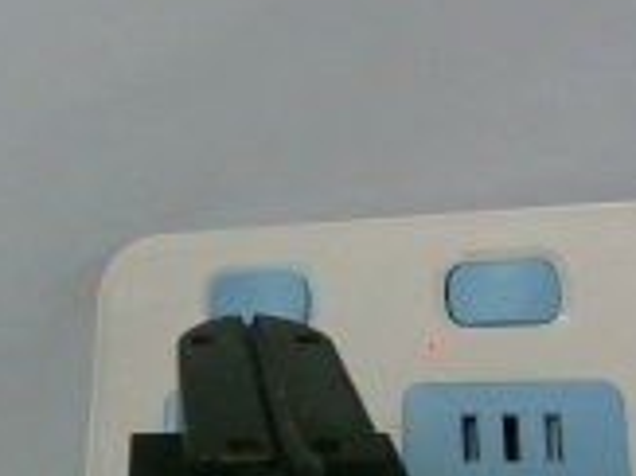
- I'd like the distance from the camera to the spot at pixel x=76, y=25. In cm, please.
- around 22.6 centimeters
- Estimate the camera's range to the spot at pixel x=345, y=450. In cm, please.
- around 8.1 centimeters
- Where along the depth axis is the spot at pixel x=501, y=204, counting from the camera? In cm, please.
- around 18.9 centimeters
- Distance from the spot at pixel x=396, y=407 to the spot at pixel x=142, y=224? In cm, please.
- around 8.4 centimeters
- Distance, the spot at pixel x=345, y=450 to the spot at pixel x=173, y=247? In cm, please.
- around 9.0 centimeters
